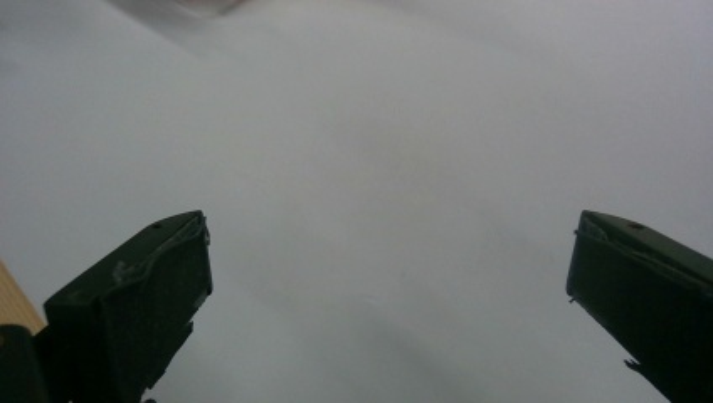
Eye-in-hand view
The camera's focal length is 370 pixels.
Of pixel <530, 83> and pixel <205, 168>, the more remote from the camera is pixel <530, 83>.
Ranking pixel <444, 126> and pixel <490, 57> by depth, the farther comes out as pixel <490, 57>.
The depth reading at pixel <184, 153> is twenty-two centimetres.
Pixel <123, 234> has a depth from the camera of twenty centimetres.
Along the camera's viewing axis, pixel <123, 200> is twenty-one centimetres out.
